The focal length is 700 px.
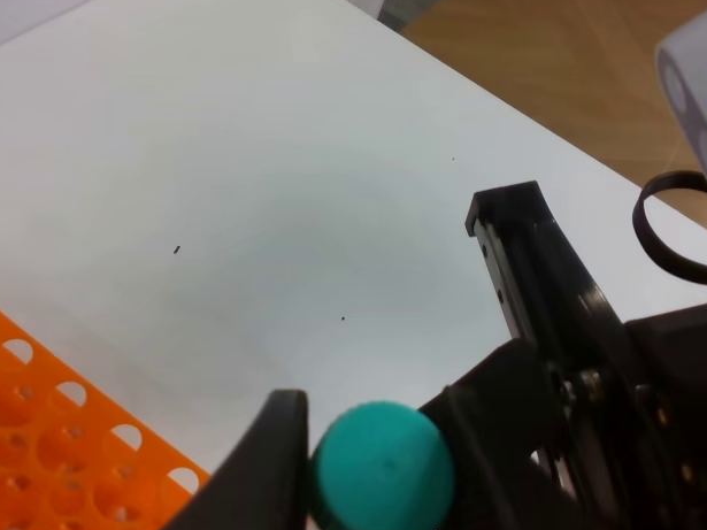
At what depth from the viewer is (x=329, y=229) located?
47.5 cm

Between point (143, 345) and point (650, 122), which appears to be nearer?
point (143, 345)

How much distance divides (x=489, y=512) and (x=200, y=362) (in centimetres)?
34.1

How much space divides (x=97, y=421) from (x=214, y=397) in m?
0.068

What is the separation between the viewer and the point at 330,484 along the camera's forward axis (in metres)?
0.092

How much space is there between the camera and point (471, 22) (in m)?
1.415

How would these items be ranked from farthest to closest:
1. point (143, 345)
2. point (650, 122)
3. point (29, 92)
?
1. point (650, 122)
2. point (29, 92)
3. point (143, 345)

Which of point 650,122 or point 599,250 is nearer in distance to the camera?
point 599,250

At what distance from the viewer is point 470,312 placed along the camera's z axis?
0.457 meters

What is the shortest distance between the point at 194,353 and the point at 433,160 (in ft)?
0.778

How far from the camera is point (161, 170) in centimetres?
47.9

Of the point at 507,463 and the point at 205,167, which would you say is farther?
the point at 205,167

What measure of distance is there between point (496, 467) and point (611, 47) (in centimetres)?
153.9

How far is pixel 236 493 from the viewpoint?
0.077m

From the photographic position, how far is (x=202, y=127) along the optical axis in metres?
0.508

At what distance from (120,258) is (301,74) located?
22.0 cm

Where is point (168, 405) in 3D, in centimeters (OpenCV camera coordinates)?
(-10.1, 7.7, 38.5)

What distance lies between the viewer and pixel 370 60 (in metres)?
0.587

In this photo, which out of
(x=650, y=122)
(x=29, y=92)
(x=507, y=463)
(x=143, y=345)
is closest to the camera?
(x=507, y=463)

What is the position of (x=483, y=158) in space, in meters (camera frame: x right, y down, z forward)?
(0.101, -0.083, 0.542)

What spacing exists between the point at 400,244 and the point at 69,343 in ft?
0.713

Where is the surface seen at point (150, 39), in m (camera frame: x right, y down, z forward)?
(-0.160, -0.177, 0.552)

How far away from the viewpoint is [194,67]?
54.2 centimetres
